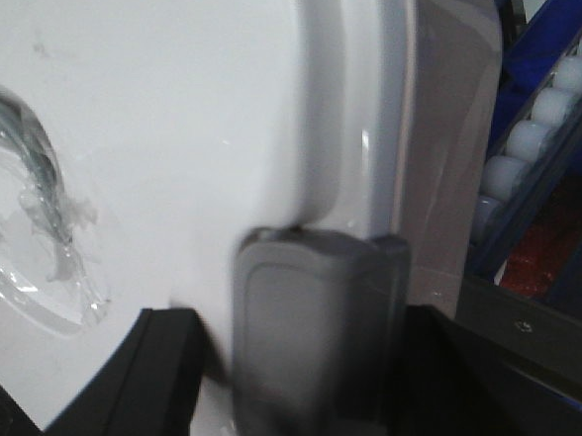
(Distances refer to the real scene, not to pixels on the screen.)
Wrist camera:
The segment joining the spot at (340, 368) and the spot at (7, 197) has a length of 4.6 inches.
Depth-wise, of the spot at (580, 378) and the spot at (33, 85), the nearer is the spot at (33, 85).
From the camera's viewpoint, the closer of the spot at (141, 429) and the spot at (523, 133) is the spot at (141, 429).
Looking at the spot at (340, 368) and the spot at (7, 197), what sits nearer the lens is the spot at (340, 368).
